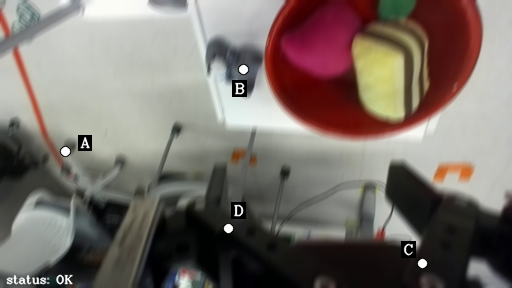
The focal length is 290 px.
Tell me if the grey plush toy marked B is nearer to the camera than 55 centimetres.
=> yes
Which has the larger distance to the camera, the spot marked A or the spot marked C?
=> the spot marked A
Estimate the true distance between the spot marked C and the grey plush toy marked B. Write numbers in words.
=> twenty-five centimetres
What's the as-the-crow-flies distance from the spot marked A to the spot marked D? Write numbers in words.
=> two hundred thirty-one centimetres
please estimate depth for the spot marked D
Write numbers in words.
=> nine centimetres
